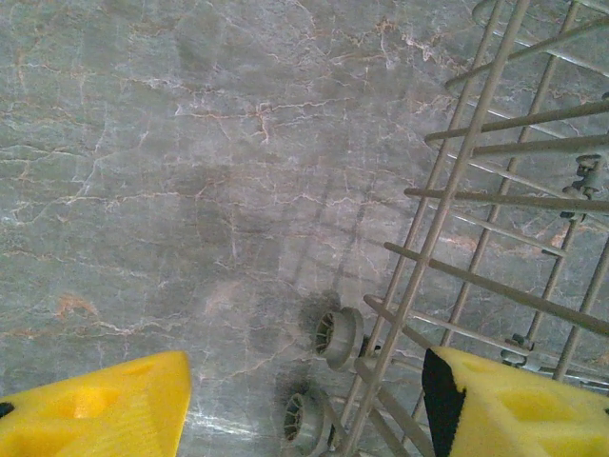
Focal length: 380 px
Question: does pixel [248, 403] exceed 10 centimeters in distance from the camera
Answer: yes

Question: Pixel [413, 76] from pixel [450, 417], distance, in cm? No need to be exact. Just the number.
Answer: 20

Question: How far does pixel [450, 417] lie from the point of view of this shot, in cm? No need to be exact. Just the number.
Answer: 8

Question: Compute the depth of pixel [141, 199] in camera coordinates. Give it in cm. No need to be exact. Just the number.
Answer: 20

